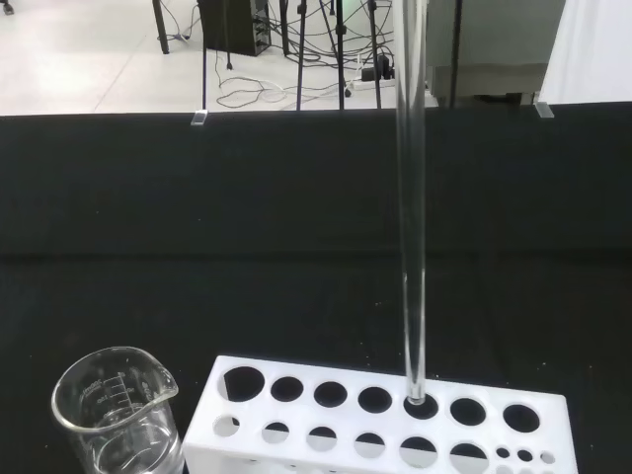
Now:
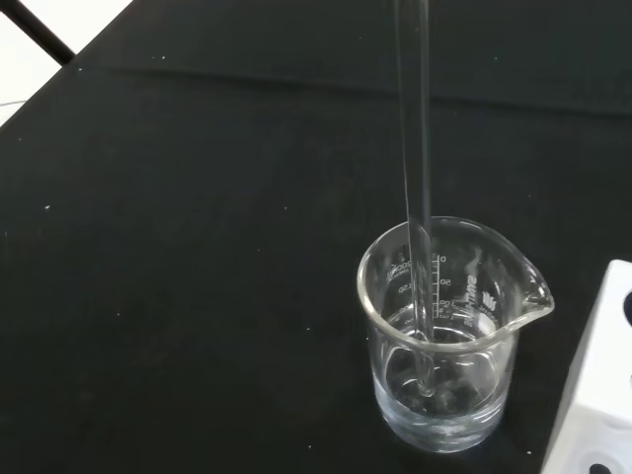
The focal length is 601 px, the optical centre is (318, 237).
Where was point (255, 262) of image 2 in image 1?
[4, 404]
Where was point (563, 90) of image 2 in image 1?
[241, 238]
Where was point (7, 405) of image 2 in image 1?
out of view
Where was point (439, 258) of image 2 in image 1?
[120, 374]
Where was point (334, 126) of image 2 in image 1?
[72, 286]
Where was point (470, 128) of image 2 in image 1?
[176, 274]
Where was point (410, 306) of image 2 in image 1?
[111, 411]
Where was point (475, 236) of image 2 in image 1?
[135, 356]
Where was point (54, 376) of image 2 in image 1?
out of view
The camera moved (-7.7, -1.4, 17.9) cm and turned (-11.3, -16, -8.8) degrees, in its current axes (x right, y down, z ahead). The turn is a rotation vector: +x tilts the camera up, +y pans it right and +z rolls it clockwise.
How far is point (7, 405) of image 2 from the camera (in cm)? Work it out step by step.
Same point in image 1: out of view, so can't triangulate
Depth by eye ≈ 34.0 cm
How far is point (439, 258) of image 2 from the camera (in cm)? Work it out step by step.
Same point in image 1: (120, 374)
Lens distortion: small
Without the rotation = (120, 374) rotated by (11.3, 16, 8.8) degrees = (288, 232)
Shift in x = 288 − 439 = -151 px
Pixels from centre = 288 − 318 = -30 px
Depth = (focal length × move right − pixels from centre × move ahead) / shift = (601 × (-7.7) − (-30) × 17.9) / (-151) = (-4627.7 − (-537)) / (-151) = -4090.7 / (-151) = 27.1 cm
